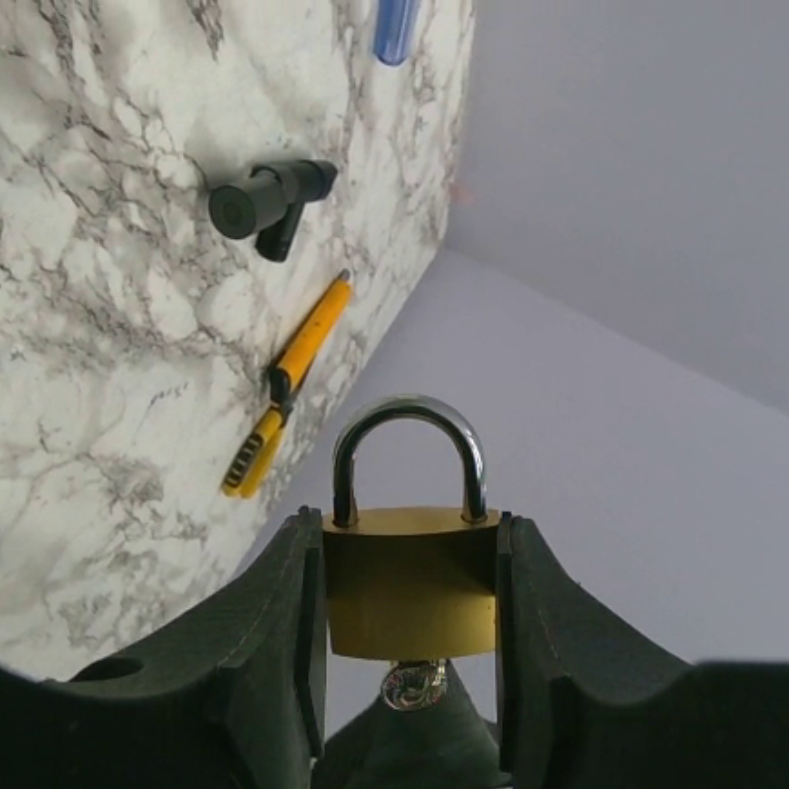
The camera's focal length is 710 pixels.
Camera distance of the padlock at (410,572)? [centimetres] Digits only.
13.7

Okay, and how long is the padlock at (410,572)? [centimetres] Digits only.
5.4

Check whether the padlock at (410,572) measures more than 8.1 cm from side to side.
No

